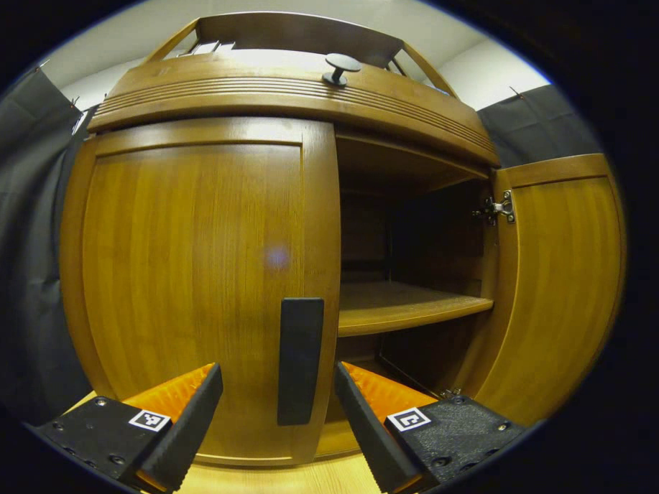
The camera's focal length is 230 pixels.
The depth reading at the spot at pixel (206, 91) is 14 centimeters.
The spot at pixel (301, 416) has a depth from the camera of 16 centimeters.
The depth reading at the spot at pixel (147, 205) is 14 centimeters.
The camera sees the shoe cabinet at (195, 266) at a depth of 15 centimeters.
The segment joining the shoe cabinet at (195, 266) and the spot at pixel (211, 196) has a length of 6 centimeters.
